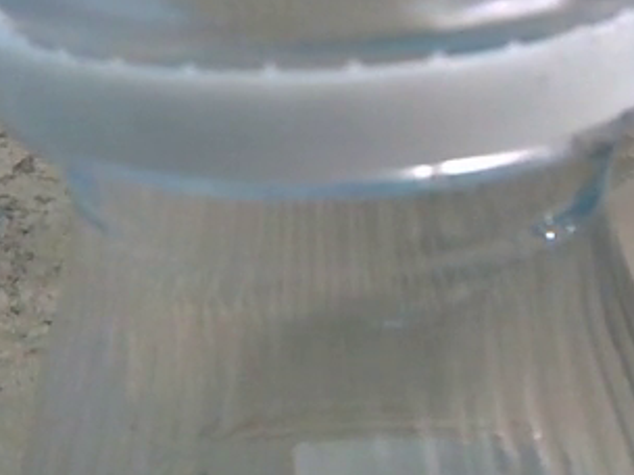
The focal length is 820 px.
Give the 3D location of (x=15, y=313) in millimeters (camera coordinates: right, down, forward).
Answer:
(-111, 28, 307)

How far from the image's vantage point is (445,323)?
310 millimetres

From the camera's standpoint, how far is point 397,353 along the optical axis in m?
0.30

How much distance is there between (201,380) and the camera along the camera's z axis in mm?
283

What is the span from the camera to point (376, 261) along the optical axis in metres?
0.34

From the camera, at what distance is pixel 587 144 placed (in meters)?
0.41

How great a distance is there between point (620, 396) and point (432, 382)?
0.07m

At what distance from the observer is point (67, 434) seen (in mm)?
264

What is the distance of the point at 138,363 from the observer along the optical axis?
290 millimetres

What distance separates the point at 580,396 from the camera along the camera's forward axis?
0.892ft

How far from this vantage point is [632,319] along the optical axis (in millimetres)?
305

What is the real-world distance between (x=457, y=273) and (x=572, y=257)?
50 mm

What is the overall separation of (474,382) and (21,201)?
214mm

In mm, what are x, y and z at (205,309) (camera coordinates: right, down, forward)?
(-42, 28, 313)

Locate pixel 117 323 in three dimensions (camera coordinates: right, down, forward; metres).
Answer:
(-0.074, 0.032, 0.307)
